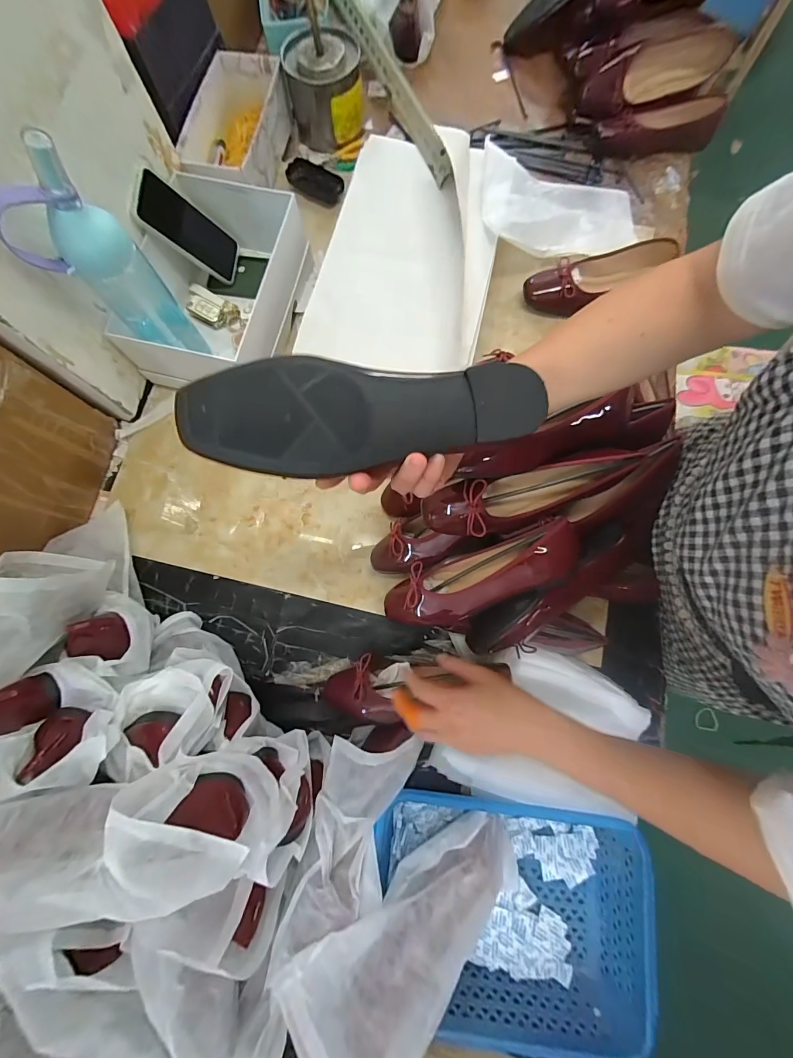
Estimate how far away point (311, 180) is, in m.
0.71
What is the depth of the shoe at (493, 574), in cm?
49.4
